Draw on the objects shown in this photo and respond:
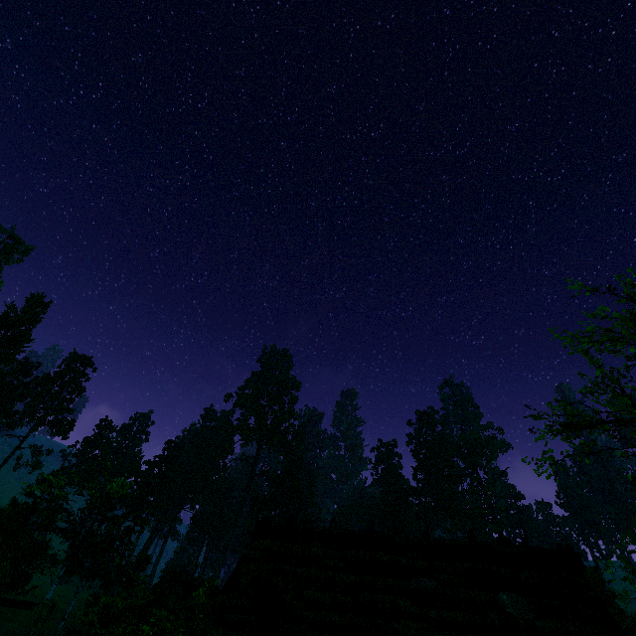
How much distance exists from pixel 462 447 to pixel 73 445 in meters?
74.5

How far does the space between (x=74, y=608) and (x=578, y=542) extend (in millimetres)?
94145

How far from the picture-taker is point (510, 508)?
7275 cm

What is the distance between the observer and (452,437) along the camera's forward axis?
2926 inches

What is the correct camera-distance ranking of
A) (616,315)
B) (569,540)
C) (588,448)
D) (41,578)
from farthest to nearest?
(569,540) > (41,578) > (588,448) > (616,315)

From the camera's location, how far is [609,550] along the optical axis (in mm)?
72188

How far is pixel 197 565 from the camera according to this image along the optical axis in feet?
205

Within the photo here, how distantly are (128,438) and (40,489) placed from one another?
128 feet

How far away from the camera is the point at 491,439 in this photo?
62.5 meters

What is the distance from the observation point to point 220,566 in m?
53.3

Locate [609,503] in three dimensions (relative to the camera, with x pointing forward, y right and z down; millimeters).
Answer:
(75500, 69248, 44002)

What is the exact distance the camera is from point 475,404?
3036 inches

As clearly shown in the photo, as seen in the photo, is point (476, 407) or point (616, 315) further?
point (476, 407)

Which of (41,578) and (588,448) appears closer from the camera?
(588,448)

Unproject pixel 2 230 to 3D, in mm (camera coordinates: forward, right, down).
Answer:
(53906, -53485, -14908)

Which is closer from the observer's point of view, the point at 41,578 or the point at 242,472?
the point at 41,578

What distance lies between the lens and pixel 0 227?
184ft

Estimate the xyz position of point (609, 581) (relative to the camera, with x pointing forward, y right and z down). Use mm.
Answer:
(22484, 20622, 18655)

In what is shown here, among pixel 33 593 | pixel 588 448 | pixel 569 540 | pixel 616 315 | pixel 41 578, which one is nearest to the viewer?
pixel 616 315

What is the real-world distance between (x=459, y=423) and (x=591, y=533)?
32813mm

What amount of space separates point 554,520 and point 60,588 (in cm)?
9871

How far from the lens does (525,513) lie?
76062 mm

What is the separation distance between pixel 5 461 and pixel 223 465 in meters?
36.0
